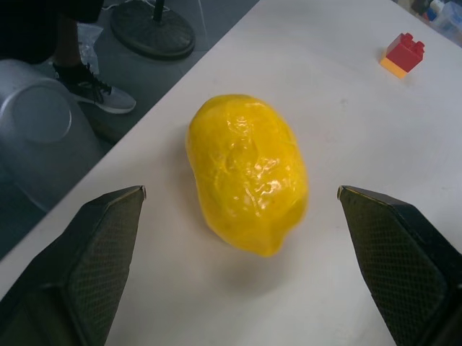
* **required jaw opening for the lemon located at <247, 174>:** 50 millimetres
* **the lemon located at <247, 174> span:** 74 millimetres
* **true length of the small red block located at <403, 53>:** 36 millimetres
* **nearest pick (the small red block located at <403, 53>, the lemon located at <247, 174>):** The lemon
